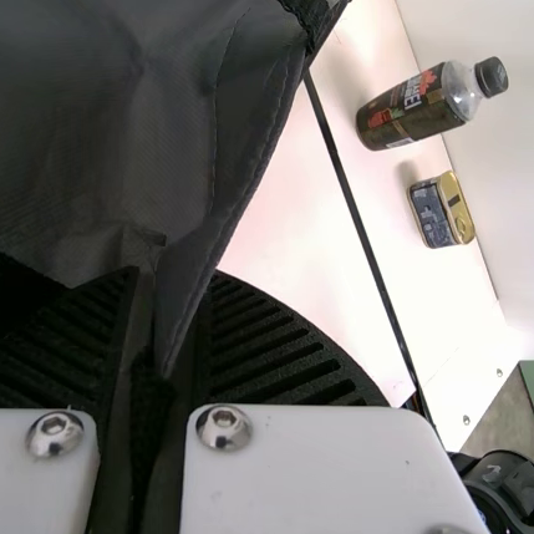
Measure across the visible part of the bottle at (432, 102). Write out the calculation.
Real span ≈ 7.1 cm
Endpoints: (418, 75), (446, 129)
Apparent span = √((446 − 418)² + (129 − 75)²) = 61 px
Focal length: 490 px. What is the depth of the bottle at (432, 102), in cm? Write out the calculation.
Depth = focal length × real span / apparent span = 490 × 7.1 / 61 = 57.0 cm
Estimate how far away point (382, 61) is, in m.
0.690
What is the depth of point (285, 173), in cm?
50.9
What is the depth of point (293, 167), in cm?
51.8
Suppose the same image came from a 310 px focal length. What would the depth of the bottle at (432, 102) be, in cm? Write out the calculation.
Depth = focal length × real span / apparent span = 310 × 7.1 / 61 = 36.1 cm
